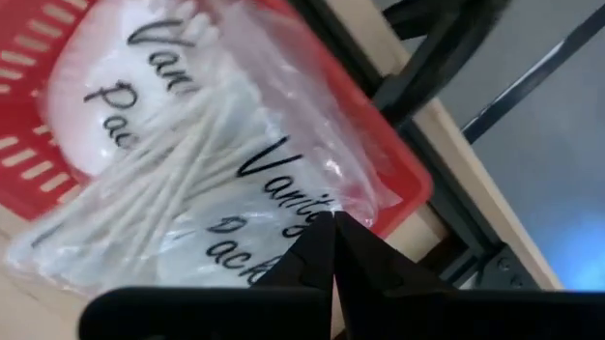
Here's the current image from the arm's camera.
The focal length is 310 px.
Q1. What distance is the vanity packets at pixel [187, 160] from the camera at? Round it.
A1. 11 cm

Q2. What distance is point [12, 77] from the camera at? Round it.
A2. 11 cm

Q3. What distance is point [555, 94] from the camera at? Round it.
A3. 118 cm

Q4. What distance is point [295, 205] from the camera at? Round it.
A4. 12 cm

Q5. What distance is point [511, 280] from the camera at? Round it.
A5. 21 cm

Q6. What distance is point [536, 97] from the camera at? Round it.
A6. 117 cm

